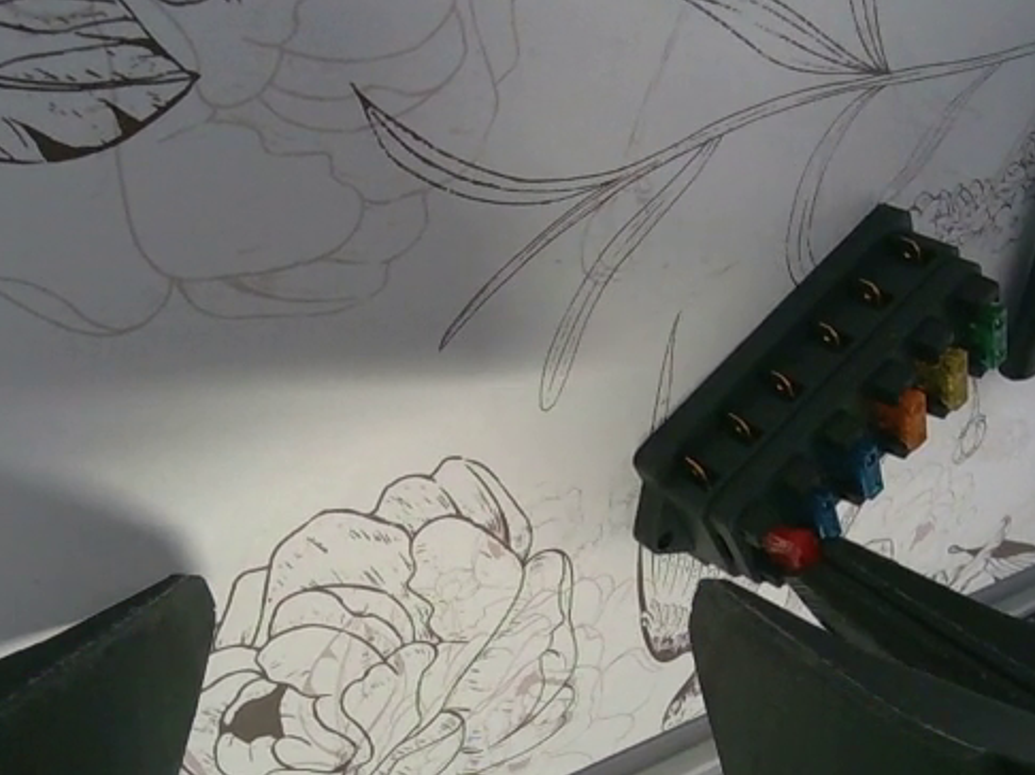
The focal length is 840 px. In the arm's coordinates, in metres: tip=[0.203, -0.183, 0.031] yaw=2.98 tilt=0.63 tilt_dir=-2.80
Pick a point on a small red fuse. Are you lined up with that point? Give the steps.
Small red fuse: at (793, 548)
Spot straight below the gripper: (352, 516)
Gap right in the image ≈ 0.094 m
Gap up in the image ≈ -0.022 m
Image right, in the arm's axes = (cos(yaw), sin(yaw)) = (cos(2.98), sin(2.98)) = (-0.987, 0.161)
Image up, in the arm's axes = (-sin(yaw), cos(yaw)) = (-0.161, -0.987)
Move = gap right · image right + gap up · image up = 0.094 · (-0.987, 0.161) + (-0.022) · (-0.161, -0.987) = (-0.089, 0.037) m
Goal = tip + move = (0.203, -0.183) + (-0.089, 0.037) = (0.114, -0.146) m
Length of the move = √((-0.089)² + 0.037²) = 0.096 m
Lined up (within 0.02 m)? 0.096 ≥ 0.02, so no
